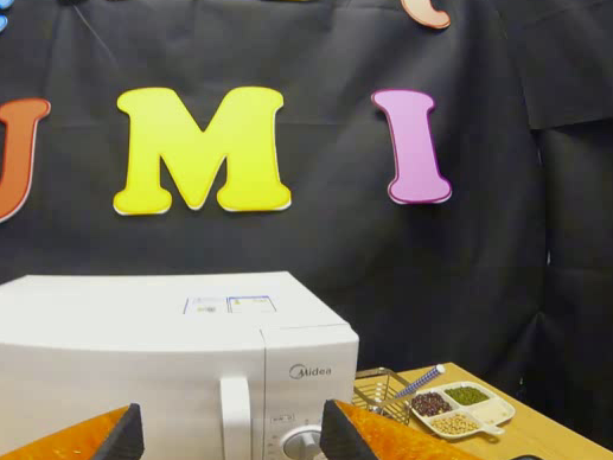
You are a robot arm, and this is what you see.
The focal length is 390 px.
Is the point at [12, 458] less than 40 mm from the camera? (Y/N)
N.
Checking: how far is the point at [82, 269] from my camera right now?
607 mm from the camera.
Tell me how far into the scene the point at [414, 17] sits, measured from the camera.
Roughly 818 mm.
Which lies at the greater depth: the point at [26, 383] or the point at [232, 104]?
That's the point at [232, 104].
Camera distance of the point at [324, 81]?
Around 751 mm.
